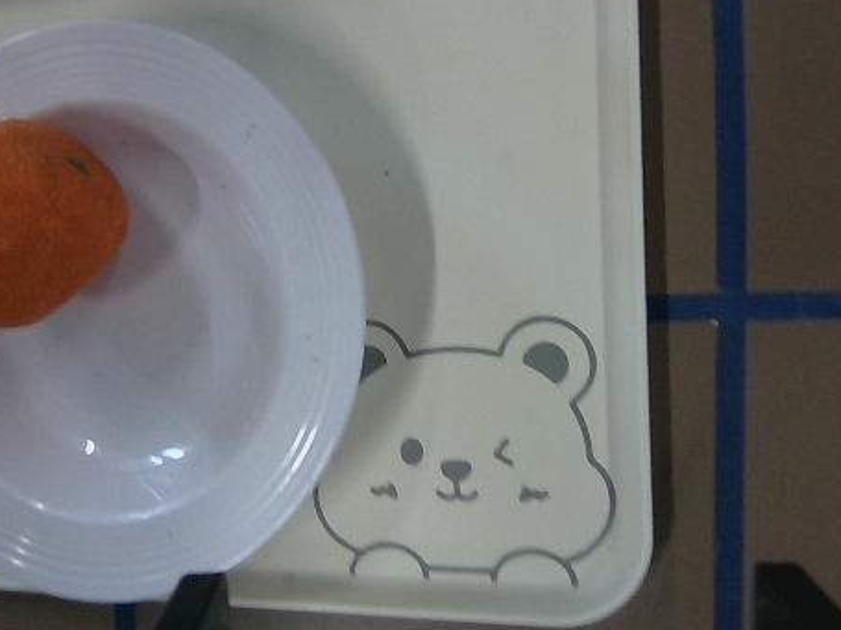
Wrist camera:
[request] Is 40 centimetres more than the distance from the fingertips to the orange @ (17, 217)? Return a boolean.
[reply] true
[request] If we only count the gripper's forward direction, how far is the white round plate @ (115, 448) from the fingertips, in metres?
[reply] 0.200 metres
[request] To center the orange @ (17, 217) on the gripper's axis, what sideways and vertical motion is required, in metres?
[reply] 0.156 metres left and 0.066 metres up
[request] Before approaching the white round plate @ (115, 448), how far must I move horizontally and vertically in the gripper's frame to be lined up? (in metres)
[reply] 0.142 metres left and 0.033 metres down
